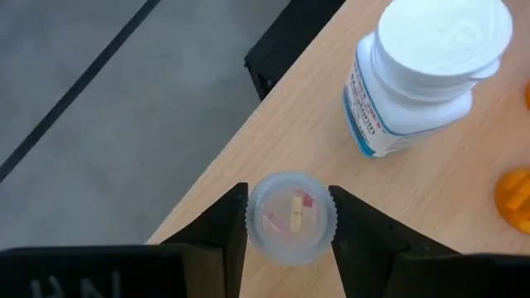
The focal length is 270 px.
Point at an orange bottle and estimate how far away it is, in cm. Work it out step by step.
Position in the image: (512, 190)
Opposite edges: (512, 170), (512, 224)
Size in the image = 224 − 170 = 54 px
Real size ≈ 2.9 cm
Depth = focal length × real size ÷ size in the image = 270 × 2.9 ÷ 54 = 14.5 cm
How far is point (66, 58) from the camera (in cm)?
117.0
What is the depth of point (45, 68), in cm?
116.6
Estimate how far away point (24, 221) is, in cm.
99.7
